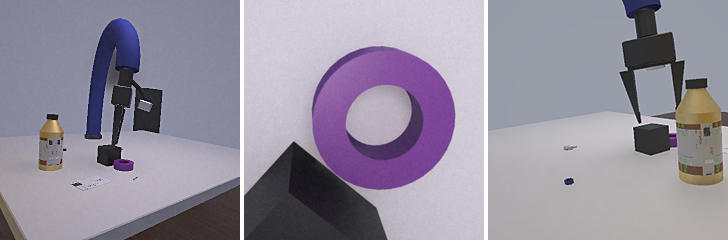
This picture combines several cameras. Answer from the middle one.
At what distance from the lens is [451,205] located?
0.652 ft

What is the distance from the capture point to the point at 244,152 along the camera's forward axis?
177 millimetres

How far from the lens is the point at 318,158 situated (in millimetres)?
183

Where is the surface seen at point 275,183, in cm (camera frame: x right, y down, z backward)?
(-3.4, 2.5, -15.1)

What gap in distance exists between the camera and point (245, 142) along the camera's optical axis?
176 mm

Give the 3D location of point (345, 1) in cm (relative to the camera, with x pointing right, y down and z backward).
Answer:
(-0.8, -4.9, -16.6)

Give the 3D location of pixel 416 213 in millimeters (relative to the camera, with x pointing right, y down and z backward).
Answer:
(26, 46, -197)

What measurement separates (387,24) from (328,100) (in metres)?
0.043

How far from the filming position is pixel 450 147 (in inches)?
7.49

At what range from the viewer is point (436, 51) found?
0.580 feet

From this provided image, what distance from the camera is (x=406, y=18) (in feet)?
0.561

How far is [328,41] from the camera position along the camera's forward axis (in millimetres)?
169

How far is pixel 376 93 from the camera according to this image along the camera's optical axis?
0.178 meters

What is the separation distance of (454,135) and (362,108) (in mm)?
46
